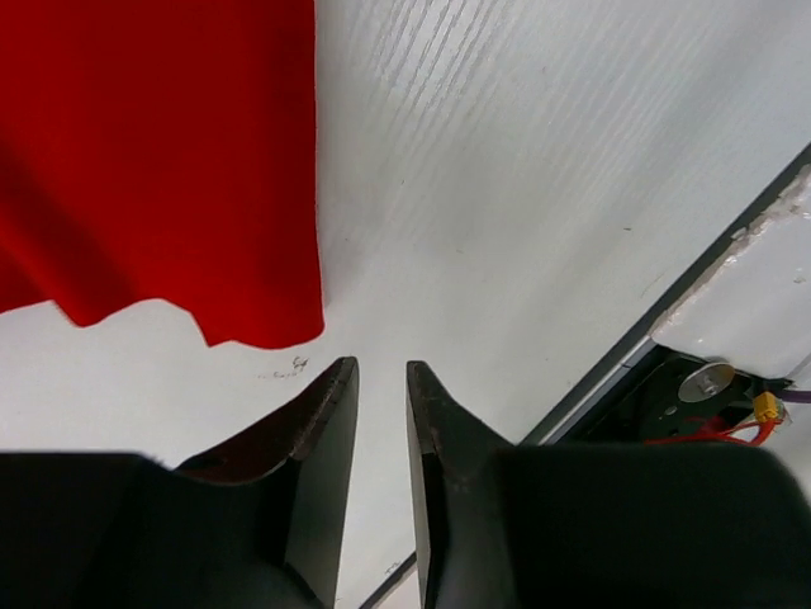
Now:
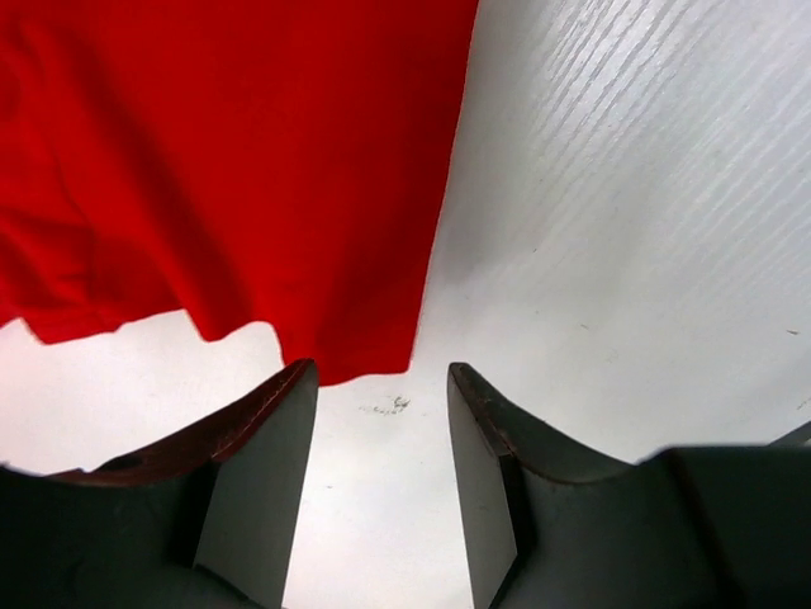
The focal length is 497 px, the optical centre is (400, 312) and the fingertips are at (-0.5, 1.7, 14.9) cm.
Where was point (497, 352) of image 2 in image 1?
[386, 289]
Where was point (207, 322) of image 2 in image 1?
[79, 309]
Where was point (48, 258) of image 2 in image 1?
out of view
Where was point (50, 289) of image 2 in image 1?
out of view
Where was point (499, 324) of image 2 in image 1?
[383, 262]
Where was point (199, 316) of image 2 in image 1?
[69, 304]
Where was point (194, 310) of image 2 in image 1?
[62, 299]
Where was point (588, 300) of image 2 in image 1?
[457, 225]
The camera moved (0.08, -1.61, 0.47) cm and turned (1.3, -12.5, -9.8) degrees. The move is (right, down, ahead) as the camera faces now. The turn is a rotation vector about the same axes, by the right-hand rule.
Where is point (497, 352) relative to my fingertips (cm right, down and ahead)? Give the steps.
Match in image 1: (386, 289)
Lens distortion: small
Corrected for the turn = (386, 289) rotated by (-1.3, 12.5, 9.8) degrees = (498, 307)
Disparity in y = 307 - 352 = -45 px
Pixels from centre = 307 - 312 = -5 px
Depth = (focal length × move down - pixels from centre × move ahead) / disparity = (497 × (-1.61) - (-5) × 0.47) / (-45) = (-800.17 - (-2.35)) / (-45) = -797.82 / (-45) = 17.7 cm
Right of the camera = (x - centre x) × depth / focal length = (497 - 400) × 17.7 / 497 = 3.5 cm
Down from the camera = (y - centre y) × depth / focal length = (352 - 312) × 17.7 / 497 = 1.4 cm
From the fingertips = (right, down, depth) - fingertips = (3.5, 1.4, 17.7) - (-0.5, 1.7, 14.9) = (4.0, -0.3, 2.8) cm
Between the fingers? no
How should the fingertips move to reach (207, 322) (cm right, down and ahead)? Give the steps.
Match in image 1: (79, 309)
Lens distortion: small
Corrected for the turn = (79, 309) rotated by (-1.3, 12.5, 9.8) degrees = (219, 280)
Disparity in y = 280 - 322 = -42 px
Pixels from centre = 280 - 312 = -32 px
Depth = (focal length × move down - pixels from centre × move ahead) / disparity = (497 × (-1.61) - (-32) × 0.47) / (-42) = (-800.17 - (-15.04)) / (-42) = -785.13 / (-42) = 18.7 cm
Right of the camera = (x - centre x) × depth / focal length = (207 - 400) × 18.7 / 497 = -7.3 cm
Down from the camera = (y - centre y) × depth / focal length = (322 - 312) × 18.7 / 497 = 0.4 cm
From the fingertips = (right, down, depth) - fingertips = (-7.3, 0.4, 18.7) - (-0.5, 1.7, 14.9) = (-6.8, -1.3, 3.8) cm
Between the fingers? no
